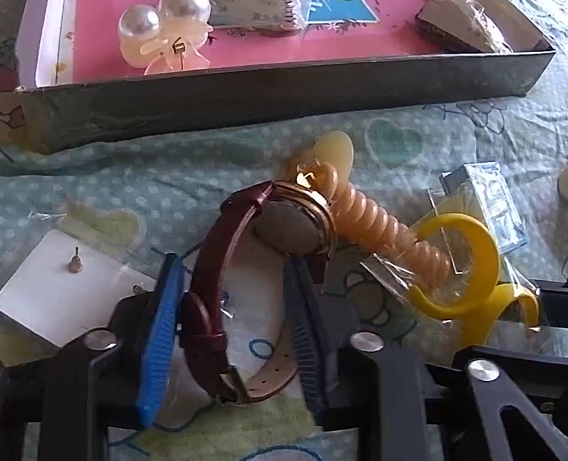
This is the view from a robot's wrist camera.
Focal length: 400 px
What's the z-distance of pixel (173, 214) from the camera? Answer in a sentence.
That's 5.5 inches.
Who's closer to the camera, pixel (127, 321) or pixel (213, 207)? Tell me briefly.
Pixel (127, 321), it seems.
how far away is pixel (453, 321) from the camera in this shot
Tell me briefly.
Maybe 5.6 inches.
Pixel (121, 373) to pixel (173, 214), how far? Answer in a sentence.
I get 3.0 inches.
